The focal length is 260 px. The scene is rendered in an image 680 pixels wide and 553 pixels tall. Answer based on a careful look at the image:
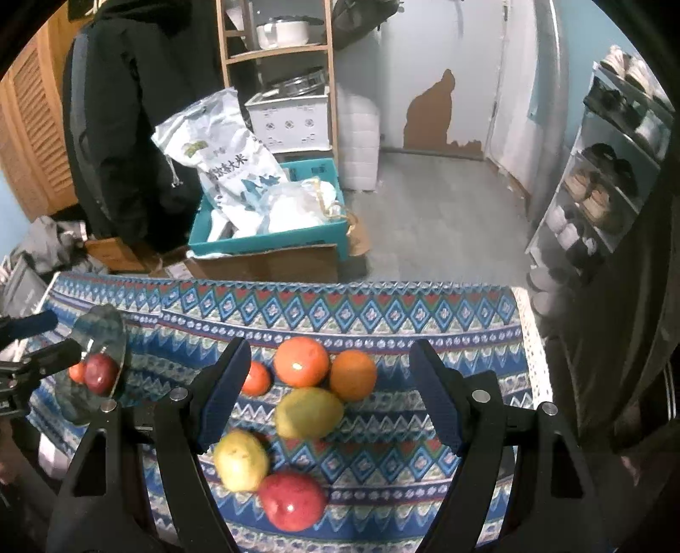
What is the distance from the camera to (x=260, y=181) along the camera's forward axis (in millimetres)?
585

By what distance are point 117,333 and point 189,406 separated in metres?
0.467

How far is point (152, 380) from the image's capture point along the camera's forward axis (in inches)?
11.70

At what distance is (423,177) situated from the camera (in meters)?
1.278

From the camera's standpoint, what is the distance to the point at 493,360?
30.3 cm

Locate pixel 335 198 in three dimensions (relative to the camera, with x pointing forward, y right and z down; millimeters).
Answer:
(560, 16, -168)

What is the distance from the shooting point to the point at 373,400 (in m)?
0.308

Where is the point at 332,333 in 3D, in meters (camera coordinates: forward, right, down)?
(0.359, 0.006, 0.081)

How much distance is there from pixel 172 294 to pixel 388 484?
1.394 feet

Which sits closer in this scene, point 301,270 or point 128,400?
point 128,400

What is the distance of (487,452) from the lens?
47 mm

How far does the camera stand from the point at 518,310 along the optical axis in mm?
326

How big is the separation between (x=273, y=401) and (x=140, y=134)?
0.652 m

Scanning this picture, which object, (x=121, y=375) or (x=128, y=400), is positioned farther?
(x=121, y=375)

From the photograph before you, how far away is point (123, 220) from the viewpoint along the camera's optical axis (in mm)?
541

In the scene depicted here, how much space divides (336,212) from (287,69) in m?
0.681

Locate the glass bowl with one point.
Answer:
[100,340]
